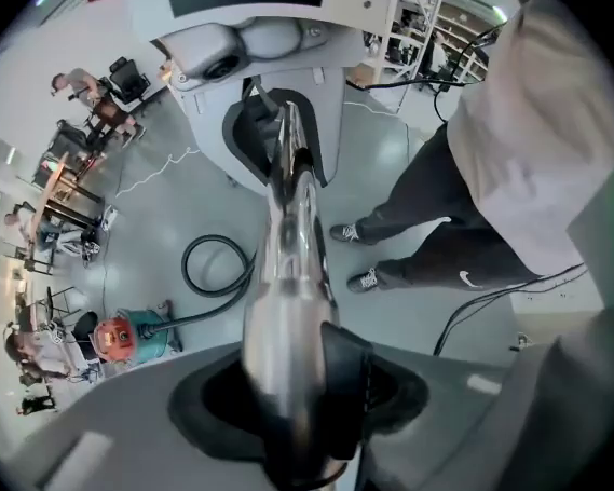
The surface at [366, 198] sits 1043 mm from the camera.
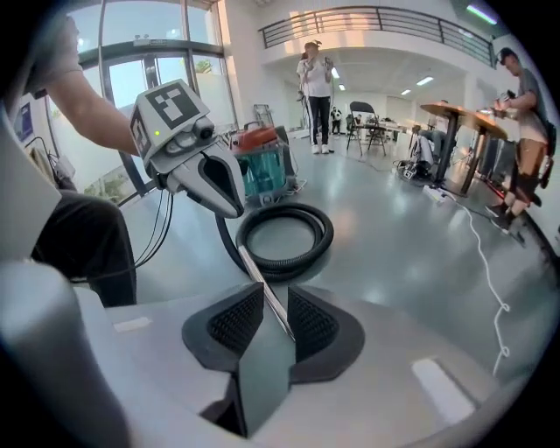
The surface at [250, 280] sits 446 mm from the camera.
